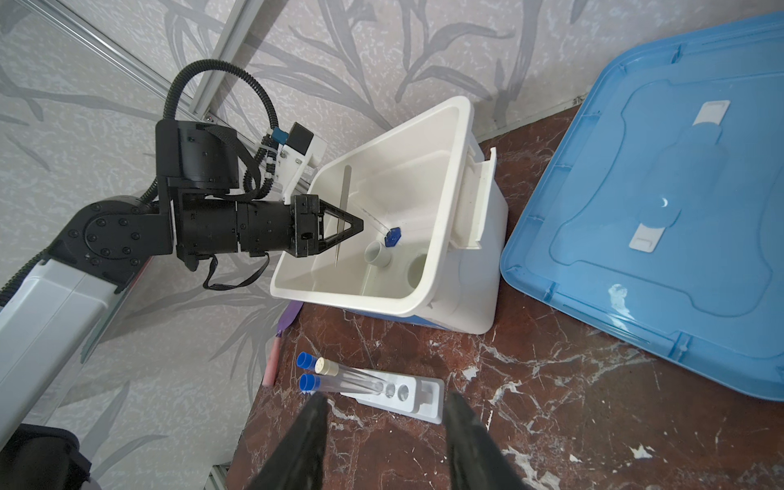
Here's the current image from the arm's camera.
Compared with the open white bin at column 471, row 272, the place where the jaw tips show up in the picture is lower.
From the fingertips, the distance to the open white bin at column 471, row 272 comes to 22.4 centimetres.
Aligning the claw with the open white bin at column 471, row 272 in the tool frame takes 9.8 centimetres right and 6.8 centimetres down.
